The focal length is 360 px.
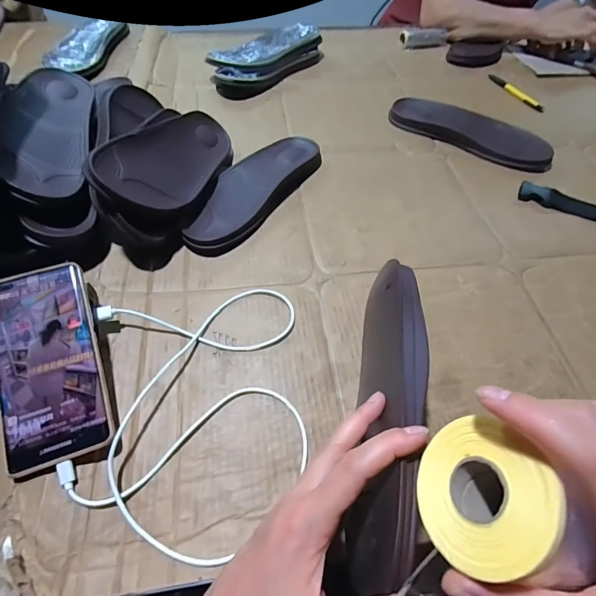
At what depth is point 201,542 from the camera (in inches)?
10.56

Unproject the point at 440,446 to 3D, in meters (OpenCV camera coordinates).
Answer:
(0.074, 0.078, 0.189)

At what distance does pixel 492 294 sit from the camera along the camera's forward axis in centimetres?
40.6

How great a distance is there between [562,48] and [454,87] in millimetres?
301

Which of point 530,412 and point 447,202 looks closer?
point 530,412

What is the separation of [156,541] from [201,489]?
0.043 meters

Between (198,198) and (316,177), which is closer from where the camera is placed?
(198,198)

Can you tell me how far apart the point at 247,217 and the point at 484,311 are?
11.58 inches

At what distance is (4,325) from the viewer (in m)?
0.305

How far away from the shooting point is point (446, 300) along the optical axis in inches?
15.70

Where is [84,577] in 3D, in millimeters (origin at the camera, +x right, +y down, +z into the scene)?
(-148, 194, 251)

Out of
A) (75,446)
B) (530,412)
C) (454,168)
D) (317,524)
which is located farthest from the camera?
(454,168)

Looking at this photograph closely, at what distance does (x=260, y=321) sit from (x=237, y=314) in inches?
1.03

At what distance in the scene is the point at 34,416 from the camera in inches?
11.17

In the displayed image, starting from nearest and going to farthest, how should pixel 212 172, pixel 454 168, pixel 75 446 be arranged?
pixel 75 446 < pixel 212 172 < pixel 454 168

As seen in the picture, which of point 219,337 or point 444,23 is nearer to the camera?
point 219,337

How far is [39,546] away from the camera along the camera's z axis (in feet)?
0.828

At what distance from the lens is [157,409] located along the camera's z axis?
1.058 feet

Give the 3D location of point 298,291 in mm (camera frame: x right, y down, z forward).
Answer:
(1, -7, 398)

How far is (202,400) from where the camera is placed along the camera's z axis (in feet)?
1.079

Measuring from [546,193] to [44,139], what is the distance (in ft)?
2.080

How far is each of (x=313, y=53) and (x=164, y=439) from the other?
767 mm

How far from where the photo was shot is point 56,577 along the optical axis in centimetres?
24.5
